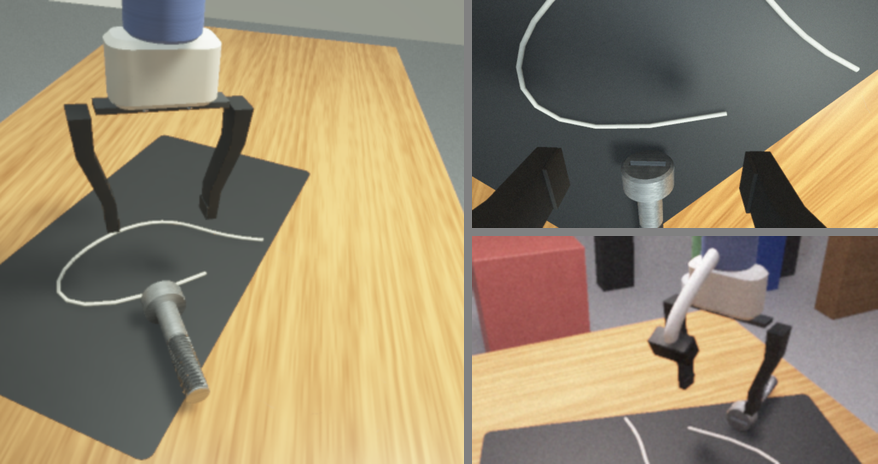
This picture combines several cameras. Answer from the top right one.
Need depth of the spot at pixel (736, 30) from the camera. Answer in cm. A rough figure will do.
16
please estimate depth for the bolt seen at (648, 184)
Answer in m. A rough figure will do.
0.17
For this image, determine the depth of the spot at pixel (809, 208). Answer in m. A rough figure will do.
0.22
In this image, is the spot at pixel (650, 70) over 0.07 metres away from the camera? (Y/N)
Y.
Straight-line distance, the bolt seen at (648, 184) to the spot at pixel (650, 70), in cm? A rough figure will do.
8
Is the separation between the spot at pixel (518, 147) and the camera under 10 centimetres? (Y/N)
N.
